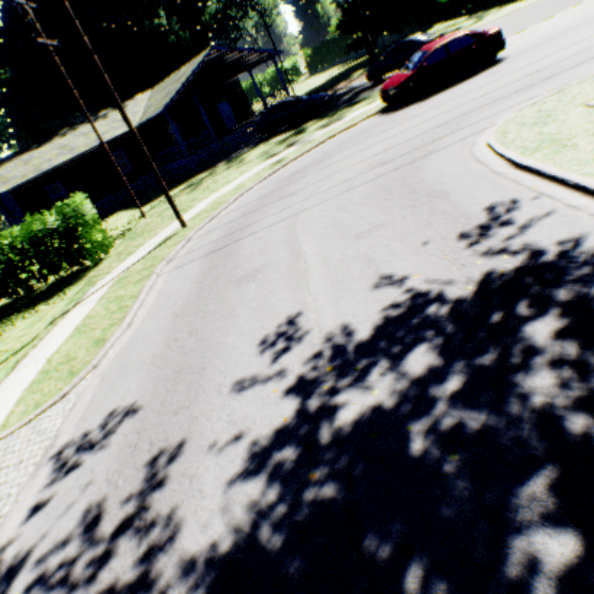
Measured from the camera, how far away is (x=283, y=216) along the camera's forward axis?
41.7 ft

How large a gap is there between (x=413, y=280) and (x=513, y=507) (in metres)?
3.78

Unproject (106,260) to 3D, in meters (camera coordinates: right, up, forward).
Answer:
(-7.50, 1.47, 17.29)

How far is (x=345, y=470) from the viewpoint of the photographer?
4.75 m

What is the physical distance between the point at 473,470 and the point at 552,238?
3889 millimetres

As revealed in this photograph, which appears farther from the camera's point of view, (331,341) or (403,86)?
(403,86)

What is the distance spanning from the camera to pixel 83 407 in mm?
7893

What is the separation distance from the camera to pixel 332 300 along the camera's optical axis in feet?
25.1

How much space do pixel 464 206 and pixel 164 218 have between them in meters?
14.3

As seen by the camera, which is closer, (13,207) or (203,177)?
(203,177)

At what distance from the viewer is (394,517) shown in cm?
417

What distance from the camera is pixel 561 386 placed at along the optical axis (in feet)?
15.3

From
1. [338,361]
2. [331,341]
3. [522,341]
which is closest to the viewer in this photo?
[522,341]

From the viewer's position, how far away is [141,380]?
7.91 meters

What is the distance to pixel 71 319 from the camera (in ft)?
40.8

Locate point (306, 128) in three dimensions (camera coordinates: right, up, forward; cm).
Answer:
(45, 957, 2554)

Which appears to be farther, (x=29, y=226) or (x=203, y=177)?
(x=203, y=177)

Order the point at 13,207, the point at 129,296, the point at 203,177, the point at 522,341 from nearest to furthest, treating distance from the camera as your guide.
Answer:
the point at 522,341 < the point at 129,296 < the point at 203,177 < the point at 13,207

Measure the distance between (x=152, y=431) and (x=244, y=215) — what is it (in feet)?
30.8

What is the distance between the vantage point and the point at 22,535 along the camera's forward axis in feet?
18.6

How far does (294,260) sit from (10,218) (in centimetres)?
3210

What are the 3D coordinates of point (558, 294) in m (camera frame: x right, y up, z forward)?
(2.92, 0.07, 5.73)

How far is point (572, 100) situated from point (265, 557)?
1128 centimetres
